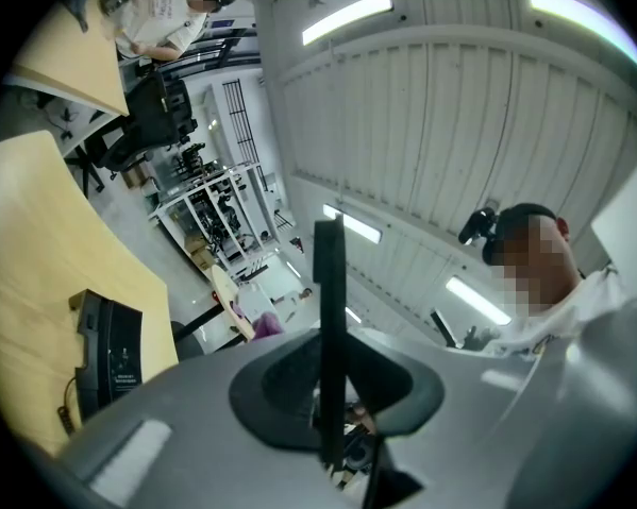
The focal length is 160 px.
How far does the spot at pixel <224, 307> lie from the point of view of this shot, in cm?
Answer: Approximately 101.1 cm
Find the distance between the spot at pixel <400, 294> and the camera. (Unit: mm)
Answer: Approximately 2688 mm
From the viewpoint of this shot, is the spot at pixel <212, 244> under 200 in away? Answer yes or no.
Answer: Yes
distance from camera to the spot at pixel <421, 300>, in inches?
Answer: Approximately 90.5 in
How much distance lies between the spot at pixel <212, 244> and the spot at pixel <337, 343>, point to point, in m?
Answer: Approximately 3.053 m
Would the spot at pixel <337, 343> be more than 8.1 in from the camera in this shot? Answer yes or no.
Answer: No
